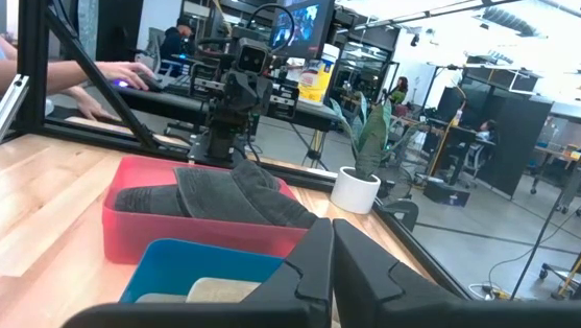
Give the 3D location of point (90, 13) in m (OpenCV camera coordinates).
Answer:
(-2.031, -1.530, 3.533)

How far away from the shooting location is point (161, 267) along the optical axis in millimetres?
330

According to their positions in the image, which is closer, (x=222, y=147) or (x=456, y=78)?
(x=222, y=147)

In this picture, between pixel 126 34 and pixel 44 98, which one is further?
pixel 126 34

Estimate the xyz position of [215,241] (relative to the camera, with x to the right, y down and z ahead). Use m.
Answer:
(-0.082, 0.085, 0.370)

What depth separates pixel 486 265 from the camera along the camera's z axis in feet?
8.754

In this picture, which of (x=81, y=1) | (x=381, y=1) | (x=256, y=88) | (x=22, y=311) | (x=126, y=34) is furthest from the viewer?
(x=381, y=1)

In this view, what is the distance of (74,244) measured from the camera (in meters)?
0.387

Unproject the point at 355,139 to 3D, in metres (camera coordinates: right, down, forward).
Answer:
(0.137, -0.051, 0.714)

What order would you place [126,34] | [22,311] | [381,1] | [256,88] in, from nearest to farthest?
[22,311]
[256,88]
[126,34]
[381,1]

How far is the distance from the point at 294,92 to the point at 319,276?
56.5cm

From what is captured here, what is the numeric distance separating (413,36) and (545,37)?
1.536m

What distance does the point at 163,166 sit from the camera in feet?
1.666

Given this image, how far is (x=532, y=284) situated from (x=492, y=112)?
2.328m

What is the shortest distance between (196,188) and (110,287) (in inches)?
5.43

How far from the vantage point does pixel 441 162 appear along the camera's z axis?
145.93 inches

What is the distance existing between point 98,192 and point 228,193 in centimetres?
23.7

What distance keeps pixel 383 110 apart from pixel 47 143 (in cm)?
64.1

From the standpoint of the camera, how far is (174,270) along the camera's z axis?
34.0cm

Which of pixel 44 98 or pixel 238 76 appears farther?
pixel 44 98

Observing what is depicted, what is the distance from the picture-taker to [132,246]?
0.365 meters

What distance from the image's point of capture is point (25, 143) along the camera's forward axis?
622 millimetres

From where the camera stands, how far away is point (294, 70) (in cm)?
121.9
